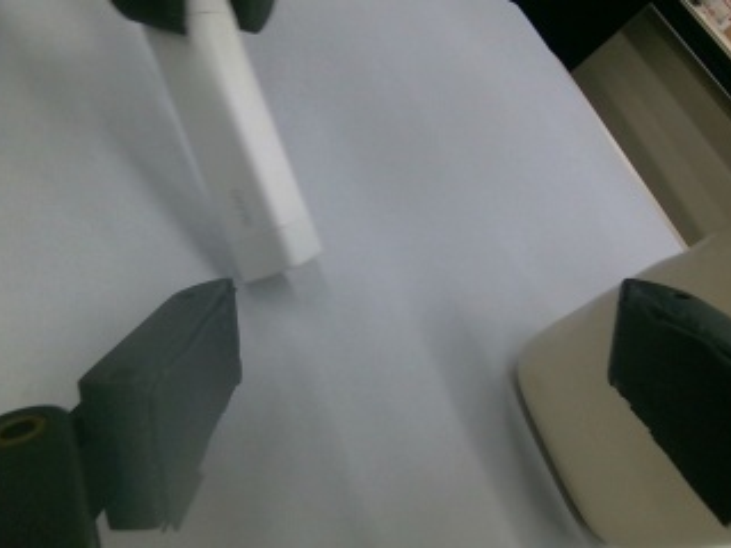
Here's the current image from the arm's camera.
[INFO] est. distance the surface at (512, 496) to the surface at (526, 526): 10 millimeters
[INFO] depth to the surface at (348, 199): 200 millimeters
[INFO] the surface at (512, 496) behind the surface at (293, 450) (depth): 32 millimeters
